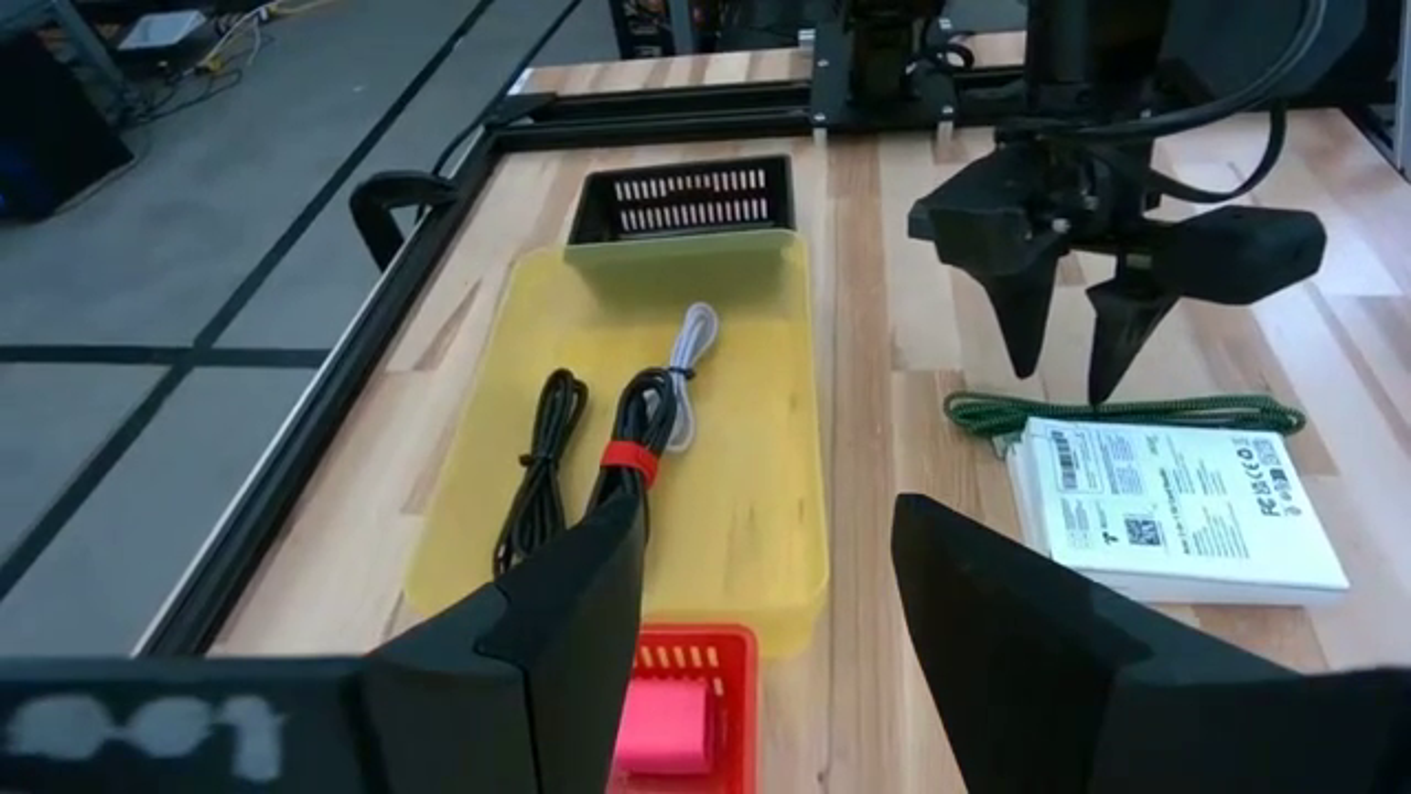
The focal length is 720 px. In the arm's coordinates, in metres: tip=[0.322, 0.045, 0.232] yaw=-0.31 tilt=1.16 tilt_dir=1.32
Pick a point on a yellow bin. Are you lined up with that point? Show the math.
Yellow bin: at (785, 331)
Going straight down, the gripper lands: below the picture
Error right in the picture ≈ 0.013 m
Error up in the picture ≈ 0.319 m
Picture right, in the arm's axes = (cos(yaw), sin(yaw)) = (cos(-0.31), sin(-0.31)) = (0.952, -0.305)
Picture up, in the arm's axes = (-sin(yaw), cos(yaw)) = (0.305, 0.952)
Move = error right · picture right + error up · picture up = 0.013 · (0.952, -0.305) + 0.319 · (0.305, 0.952) = (0.110, 0.300) m
Goal = tip + move = (0.322, 0.045) + (0.110, 0.300) = (0.432, 0.345) m
Length of the move = √(0.110² + 0.300²) = 0.320 m
Lined up (within 0.02 m)? 0.320 ≥ 0.02, so no
